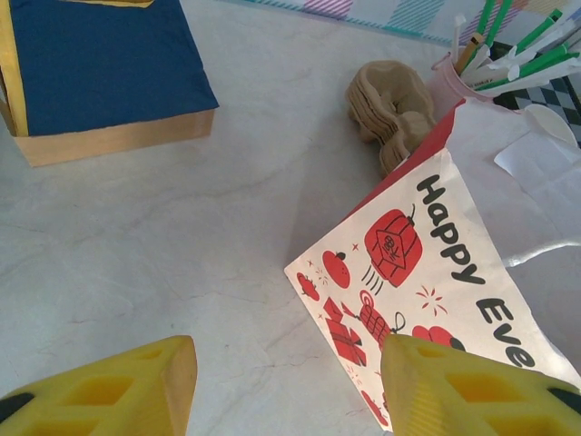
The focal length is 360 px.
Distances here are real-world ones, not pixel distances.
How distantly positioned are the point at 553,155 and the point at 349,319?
211 millimetres

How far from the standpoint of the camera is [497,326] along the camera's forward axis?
7.52 inches

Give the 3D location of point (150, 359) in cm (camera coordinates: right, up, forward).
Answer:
(-2.9, -3.0, 7.6)

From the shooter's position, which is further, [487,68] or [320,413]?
[487,68]

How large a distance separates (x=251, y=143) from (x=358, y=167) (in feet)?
0.524

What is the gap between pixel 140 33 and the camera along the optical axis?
45.2 centimetres

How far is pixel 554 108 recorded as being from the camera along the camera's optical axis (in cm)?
67.4

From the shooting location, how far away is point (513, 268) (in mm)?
316

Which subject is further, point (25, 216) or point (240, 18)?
point (240, 18)

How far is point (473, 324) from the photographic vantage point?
20.5cm

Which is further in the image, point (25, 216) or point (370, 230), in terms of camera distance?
point (25, 216)

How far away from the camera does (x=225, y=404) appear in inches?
13.92

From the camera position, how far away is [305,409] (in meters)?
0.374

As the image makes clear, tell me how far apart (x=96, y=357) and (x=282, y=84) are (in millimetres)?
433

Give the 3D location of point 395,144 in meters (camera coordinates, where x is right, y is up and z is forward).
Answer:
(0.141, 0.095, 0.457)

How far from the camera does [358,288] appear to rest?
301mm

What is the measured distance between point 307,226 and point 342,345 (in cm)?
15.2

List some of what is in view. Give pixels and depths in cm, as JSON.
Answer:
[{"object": "bag", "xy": [436, 264], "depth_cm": 21.6}]
